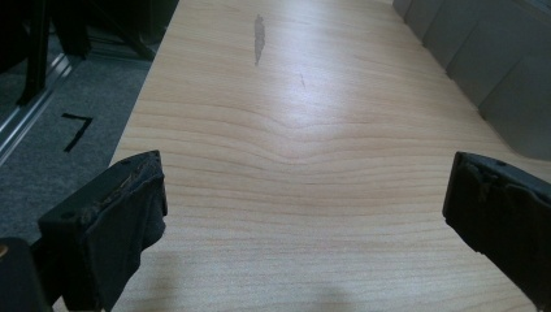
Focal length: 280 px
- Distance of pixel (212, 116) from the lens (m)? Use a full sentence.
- Pixel (212, 116) is at a depth of 0.165 m.
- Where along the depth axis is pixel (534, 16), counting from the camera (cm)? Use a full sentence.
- In camera coordinates, pixel (534, 16) has a depth of 19.1 cm.
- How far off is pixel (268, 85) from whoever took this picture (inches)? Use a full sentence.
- Along the camera's viewing axis, pixel (268, 85) is 7.8 in out.
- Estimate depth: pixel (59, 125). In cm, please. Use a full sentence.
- Pixel (59, 125) has a depth from the camera of 94.9 cm.
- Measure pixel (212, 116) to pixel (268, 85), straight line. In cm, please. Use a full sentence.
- The distance separating pixel (212, 116) and pixel (268, 85) is roughly 5.2 cm.
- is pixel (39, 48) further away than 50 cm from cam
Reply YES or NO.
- YES
